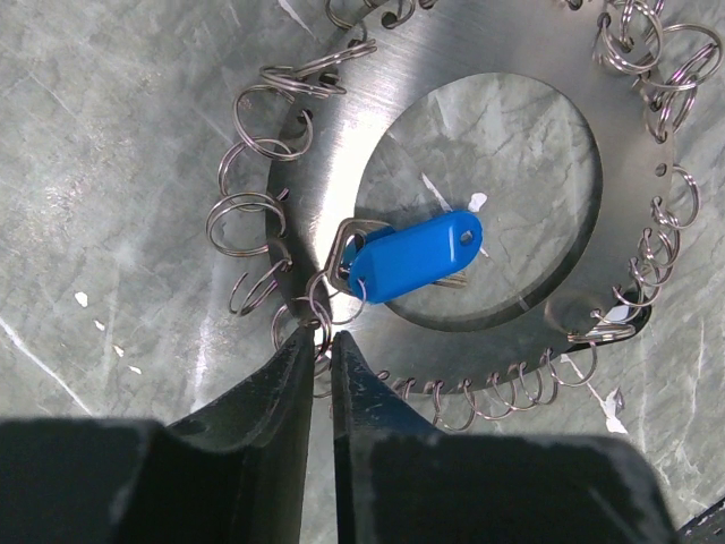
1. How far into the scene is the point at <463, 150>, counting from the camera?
15.6cm
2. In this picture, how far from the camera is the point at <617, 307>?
19.6cm
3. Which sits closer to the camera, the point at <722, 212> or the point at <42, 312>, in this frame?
the point at <42, 312>
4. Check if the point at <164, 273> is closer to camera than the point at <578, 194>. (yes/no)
yes
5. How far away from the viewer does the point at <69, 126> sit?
12.4cm
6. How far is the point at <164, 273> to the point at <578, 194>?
14.2cm
